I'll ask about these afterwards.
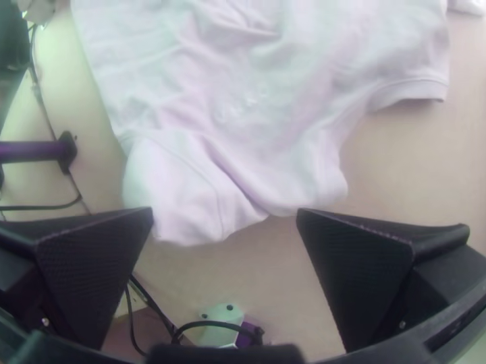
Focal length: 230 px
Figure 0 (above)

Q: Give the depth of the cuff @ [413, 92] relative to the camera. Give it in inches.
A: 6.9 inches.
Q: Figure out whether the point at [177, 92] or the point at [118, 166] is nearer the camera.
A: The point at [177, 92].
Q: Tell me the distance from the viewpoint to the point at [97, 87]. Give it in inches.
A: 9.6 inches.
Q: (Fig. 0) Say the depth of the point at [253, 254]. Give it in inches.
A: 9.2 inches.
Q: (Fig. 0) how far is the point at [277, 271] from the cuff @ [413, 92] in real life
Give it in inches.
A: 9.1 inches.
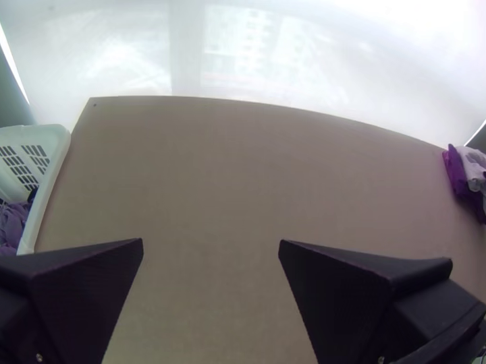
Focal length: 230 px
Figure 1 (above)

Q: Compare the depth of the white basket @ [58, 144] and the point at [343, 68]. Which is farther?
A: The point at [343, 68].
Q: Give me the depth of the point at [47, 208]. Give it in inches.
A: 10.1 inches.
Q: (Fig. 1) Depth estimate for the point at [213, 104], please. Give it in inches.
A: 16.5 inches.
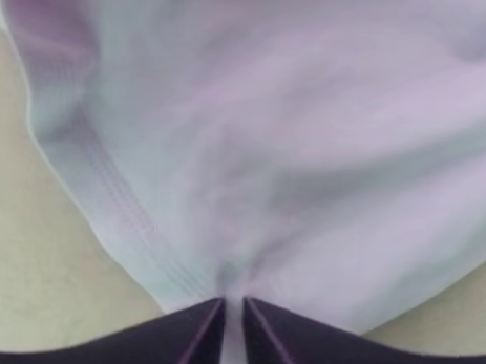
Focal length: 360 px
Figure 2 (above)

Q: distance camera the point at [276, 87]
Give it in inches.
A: 4.2 inches.
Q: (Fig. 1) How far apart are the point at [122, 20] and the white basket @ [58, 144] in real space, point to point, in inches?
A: 14.3 inches.
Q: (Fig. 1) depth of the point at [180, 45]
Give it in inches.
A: 20.1 inches.
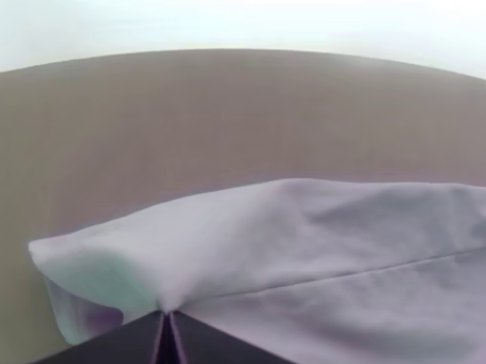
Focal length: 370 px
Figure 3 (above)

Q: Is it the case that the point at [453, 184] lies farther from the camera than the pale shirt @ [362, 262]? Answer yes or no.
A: Yes.
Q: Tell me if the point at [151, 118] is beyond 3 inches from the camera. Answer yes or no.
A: Yes.
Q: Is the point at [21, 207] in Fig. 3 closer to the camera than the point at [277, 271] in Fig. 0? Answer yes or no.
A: Yes.
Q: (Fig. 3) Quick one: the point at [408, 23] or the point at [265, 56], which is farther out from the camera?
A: The point at [408, 23].
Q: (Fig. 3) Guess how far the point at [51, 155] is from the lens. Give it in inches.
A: 6.9 inches.
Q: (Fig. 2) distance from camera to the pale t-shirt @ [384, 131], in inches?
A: 4.0 inches.
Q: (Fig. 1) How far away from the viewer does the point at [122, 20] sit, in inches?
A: 16.2 inches.
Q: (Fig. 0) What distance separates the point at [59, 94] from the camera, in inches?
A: 10.2 inches.
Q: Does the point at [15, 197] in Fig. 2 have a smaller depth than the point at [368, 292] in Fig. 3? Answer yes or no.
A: Yes.
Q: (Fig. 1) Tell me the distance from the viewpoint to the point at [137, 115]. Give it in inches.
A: 14.8 inches.
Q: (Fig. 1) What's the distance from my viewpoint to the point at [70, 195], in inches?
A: 10.9 inches.
